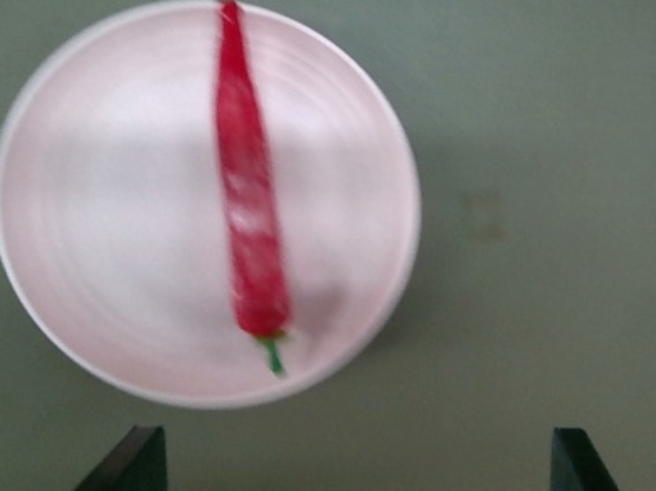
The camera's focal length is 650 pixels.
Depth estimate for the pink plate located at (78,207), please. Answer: 332 millimeters
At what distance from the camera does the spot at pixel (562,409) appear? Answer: 378 millimeters
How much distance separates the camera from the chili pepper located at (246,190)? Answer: 330 millimeters
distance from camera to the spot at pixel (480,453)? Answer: 381 millimeters
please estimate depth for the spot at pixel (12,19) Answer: 318 millimeters
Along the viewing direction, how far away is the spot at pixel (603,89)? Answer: 336 millimeters
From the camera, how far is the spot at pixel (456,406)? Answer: 373 millimeters
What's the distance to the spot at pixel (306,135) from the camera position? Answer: 329 millimeters
